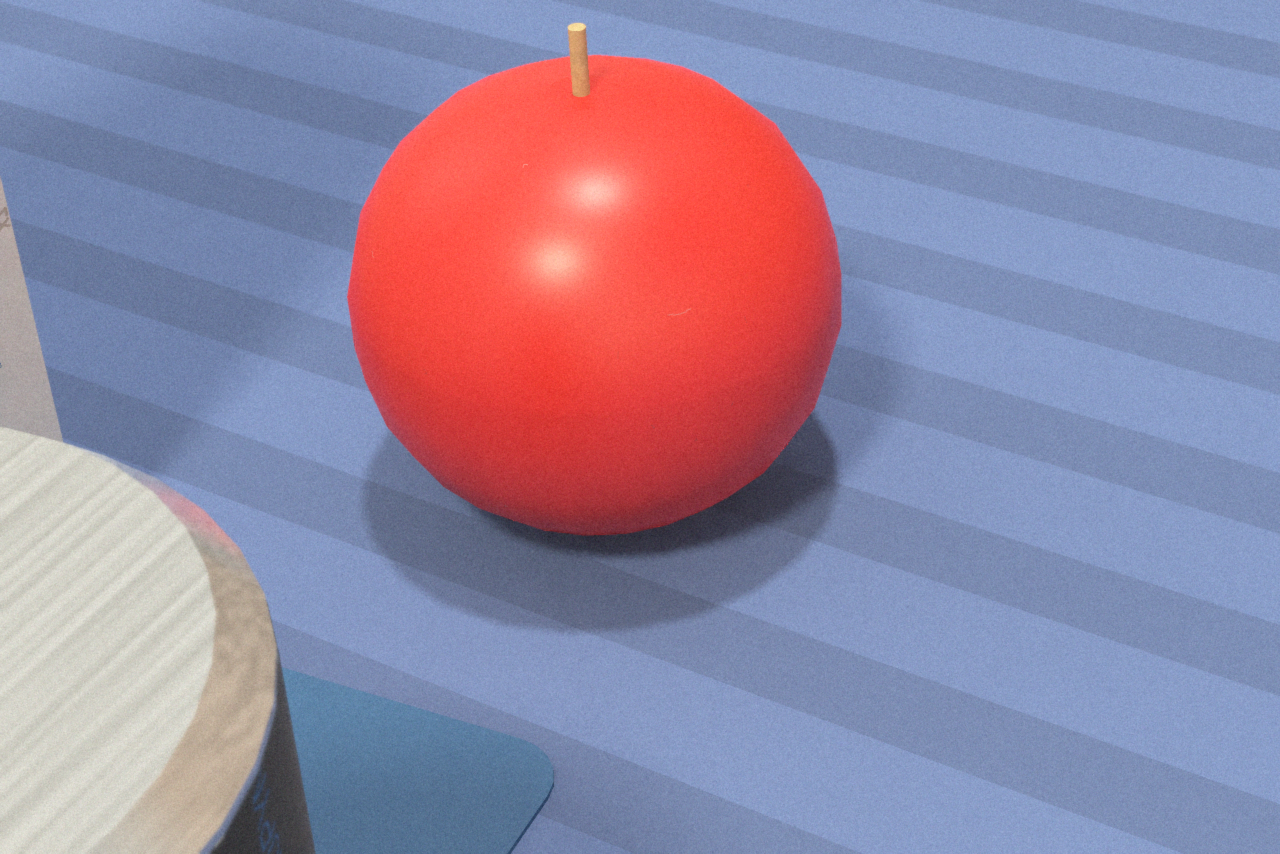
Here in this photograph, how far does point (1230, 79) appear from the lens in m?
0.47

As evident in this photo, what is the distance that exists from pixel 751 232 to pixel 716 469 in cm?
3.4

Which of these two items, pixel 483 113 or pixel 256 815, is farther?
pixel 483 113

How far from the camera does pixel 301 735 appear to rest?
331 mm

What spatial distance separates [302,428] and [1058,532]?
0.12 meters

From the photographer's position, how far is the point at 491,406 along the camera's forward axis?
1.074 feet

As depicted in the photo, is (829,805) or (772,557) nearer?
(829,805)

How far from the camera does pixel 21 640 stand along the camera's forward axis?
0.18 meters

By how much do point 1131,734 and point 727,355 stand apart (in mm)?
75

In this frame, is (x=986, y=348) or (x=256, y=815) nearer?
(x=256, y=815)

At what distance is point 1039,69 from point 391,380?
19.1 centimetres

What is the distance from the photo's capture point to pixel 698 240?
324mm

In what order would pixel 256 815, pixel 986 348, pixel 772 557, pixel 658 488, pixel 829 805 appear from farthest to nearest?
pixel 986 348, pixel 772 557, pixel 658 488, pixel 829 805, pixel 256 815

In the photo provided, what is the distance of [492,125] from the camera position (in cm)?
33.4

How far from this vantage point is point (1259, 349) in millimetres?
395

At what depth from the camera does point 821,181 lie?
44.6cm

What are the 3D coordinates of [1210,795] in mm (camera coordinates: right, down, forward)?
(75, 48, 314)

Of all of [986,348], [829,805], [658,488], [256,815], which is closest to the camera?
[256,815]

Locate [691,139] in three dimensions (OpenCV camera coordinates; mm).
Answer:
(7, -40, 331)

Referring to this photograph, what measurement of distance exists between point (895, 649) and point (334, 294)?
0.439 feet

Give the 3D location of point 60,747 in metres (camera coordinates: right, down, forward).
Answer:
(-0.041, 0.023, 0.170)

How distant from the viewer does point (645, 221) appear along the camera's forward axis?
323 millimetres

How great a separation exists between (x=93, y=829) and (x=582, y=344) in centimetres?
16.6
